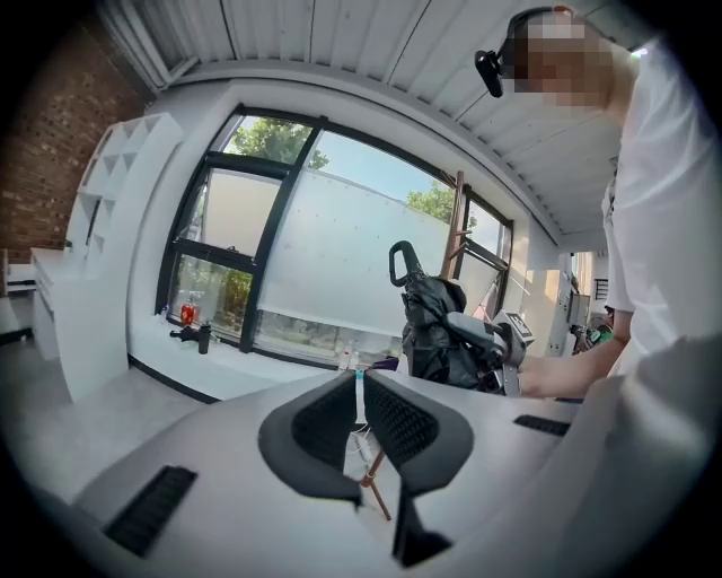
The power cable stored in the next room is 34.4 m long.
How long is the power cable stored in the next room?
The power cable stored in the next room is 34.4 m long.
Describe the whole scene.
A wide-angle view shows a bright room with a big dark-framed window, a white ceiling and a brick wall on the left. A person in a white top stands on the right, with a black item and a mechanical device near their arm. Two dark gripper fingers stick out at the bottom of the view.
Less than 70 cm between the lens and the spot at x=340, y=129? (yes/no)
No
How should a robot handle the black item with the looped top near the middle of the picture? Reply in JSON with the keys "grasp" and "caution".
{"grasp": "Close the jaws gently around the loop at the top and lift slowly", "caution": "Keep clear of the person's arm and avoid snagging the loose black material"}
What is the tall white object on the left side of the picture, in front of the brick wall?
It is a white shelving unit with open compartments.
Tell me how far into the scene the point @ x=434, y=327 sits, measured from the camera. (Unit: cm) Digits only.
21
